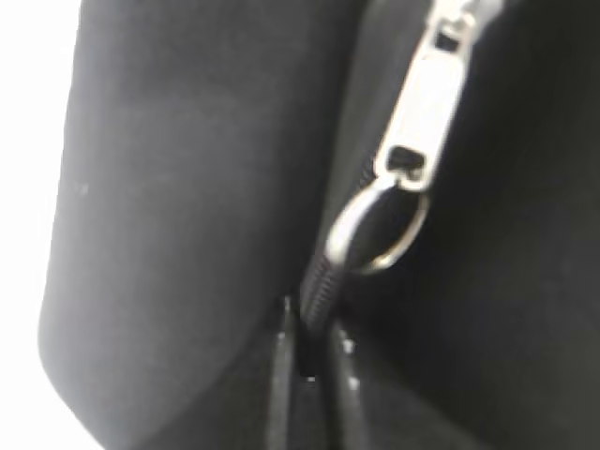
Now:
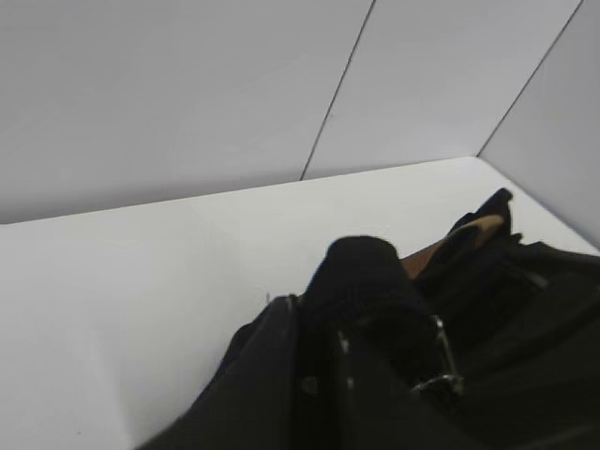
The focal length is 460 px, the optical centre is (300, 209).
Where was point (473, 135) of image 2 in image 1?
out of view
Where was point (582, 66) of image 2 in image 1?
out of view
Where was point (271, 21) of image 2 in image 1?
out of view
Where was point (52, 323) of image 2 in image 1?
out of view
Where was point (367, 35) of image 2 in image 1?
out of view
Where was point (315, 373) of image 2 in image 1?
on the gripper
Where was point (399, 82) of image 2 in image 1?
out of view
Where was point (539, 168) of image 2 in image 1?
out of view
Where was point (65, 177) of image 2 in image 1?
out of view
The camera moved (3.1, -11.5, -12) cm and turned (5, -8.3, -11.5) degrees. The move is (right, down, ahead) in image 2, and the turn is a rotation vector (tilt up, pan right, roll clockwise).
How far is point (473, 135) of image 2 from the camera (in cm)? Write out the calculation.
In image 1: out of view, so can't triangulate
Depth by eye ≈ 78.6 cm
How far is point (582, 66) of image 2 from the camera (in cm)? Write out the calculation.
In image 1: out of view, so can't triangulate
Depth by eye ≈ 67.4 cm
